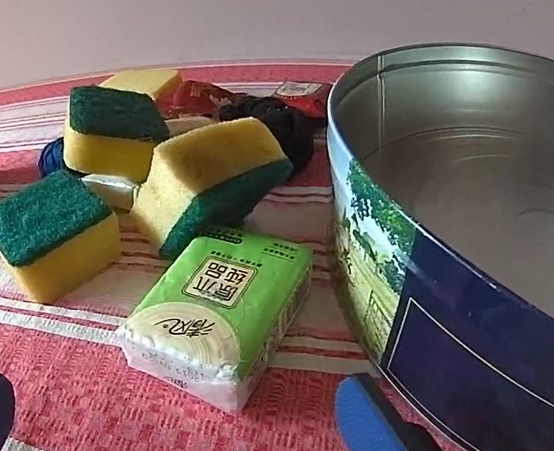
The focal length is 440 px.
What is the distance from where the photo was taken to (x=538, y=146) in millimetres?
259

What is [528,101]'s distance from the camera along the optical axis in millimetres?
252

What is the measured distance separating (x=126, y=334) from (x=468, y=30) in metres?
0.461

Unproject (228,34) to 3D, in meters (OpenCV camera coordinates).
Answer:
(-0.042, -0.198, 0.434)

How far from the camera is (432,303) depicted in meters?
0.124

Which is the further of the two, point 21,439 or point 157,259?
point 157,259

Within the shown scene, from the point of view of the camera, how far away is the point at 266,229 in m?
0.231

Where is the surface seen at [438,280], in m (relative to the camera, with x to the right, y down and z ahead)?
(0.046, 0.014, 0.120)

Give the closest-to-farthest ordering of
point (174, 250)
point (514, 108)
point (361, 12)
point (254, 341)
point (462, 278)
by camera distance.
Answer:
point (462, 278) < point (254, 341) < point (174, 250) < point (514, 108) < point (361, 12)

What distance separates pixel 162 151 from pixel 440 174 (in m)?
0.176

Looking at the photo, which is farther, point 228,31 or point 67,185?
point 228,31

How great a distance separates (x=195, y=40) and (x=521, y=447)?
0.445m

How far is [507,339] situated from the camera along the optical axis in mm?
105

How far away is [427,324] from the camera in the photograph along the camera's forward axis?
130mm

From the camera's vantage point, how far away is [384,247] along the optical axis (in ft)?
0.456

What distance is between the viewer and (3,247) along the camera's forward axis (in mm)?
179

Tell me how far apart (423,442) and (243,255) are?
11.2 cm

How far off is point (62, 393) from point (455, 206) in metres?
0.226

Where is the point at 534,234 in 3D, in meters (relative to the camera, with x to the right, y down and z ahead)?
(0.153, 0.002, 0.230)

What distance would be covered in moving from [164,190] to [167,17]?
12.42 inches

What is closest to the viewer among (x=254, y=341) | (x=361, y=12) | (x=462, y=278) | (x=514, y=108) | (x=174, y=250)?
(x=462, y=278)

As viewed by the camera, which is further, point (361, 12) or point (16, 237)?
point (361, 12)

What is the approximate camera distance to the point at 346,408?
108mm
